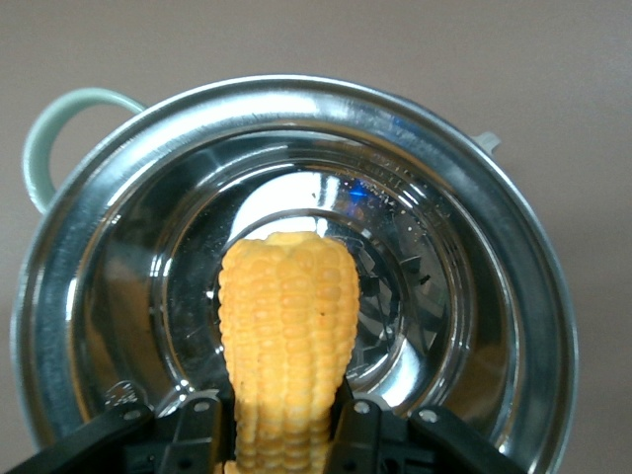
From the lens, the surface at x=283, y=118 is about 155 mm away.
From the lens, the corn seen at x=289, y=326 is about 114 mm away.
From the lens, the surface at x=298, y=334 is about 114 mm away.
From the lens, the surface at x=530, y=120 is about 268 mm away.
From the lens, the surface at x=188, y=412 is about 113 mm away.
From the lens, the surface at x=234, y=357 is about 121 mm away.
